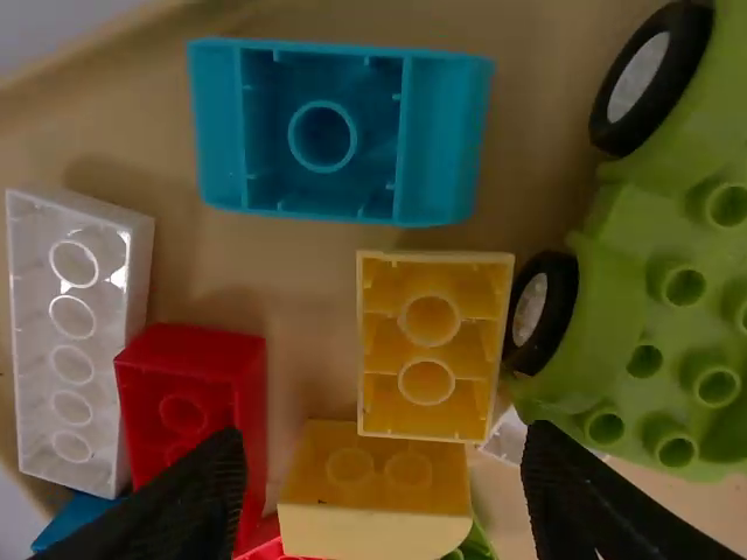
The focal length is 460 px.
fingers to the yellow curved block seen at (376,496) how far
0.030 m

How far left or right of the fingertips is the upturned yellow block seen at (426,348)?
right by 0.009 m

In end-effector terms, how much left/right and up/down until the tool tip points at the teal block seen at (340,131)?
left by 0.009 m / up by 0.060 m

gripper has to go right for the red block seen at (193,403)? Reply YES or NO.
NO

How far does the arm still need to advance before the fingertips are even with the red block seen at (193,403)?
0.020 m

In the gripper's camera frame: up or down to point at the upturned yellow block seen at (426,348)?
up

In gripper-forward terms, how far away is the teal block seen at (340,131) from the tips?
0.026 m

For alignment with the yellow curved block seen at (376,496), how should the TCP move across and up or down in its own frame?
left by 0.002 m / down by 0.028 m

